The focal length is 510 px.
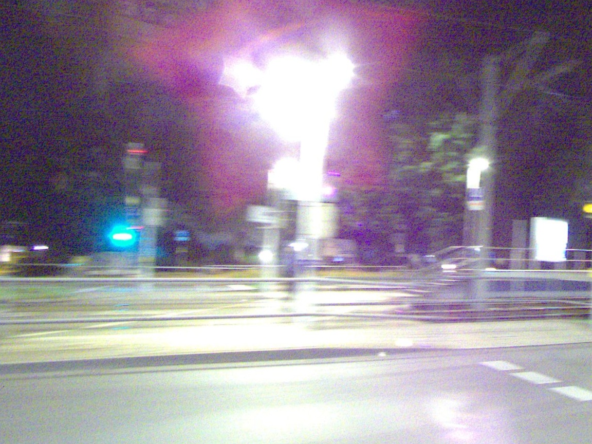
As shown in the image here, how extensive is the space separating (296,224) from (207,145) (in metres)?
8.10

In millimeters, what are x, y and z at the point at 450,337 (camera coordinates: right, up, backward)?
(2544, -1827, -7967)

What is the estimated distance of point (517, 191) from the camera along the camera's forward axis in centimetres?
4644

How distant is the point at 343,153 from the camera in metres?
36.0

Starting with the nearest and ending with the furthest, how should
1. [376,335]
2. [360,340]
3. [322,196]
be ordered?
[360,340] → [376,335] → [322,196]

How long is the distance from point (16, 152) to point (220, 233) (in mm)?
15610

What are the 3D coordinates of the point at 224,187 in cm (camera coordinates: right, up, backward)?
(-535, 251, -4063)

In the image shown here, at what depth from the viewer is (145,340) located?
21.8 ft

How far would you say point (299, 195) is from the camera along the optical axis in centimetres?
937

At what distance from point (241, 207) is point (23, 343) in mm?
35875

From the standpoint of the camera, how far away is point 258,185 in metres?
37.7

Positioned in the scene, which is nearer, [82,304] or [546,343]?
[546,343]

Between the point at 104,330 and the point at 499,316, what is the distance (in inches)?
331

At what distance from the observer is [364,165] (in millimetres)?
36021

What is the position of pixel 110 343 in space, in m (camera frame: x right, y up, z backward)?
(-2.43, -1.56, -7.12)

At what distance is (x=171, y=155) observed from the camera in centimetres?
3863

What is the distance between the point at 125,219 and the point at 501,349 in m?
29.7

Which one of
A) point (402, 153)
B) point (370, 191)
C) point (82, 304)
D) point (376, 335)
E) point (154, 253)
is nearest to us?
point (376, 335)

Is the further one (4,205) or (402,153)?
(4,205)

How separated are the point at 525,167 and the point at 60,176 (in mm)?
37744

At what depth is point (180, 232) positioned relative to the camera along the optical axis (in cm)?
3522

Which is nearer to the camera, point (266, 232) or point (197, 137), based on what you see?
point (197, 137)

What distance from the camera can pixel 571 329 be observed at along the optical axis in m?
8.81
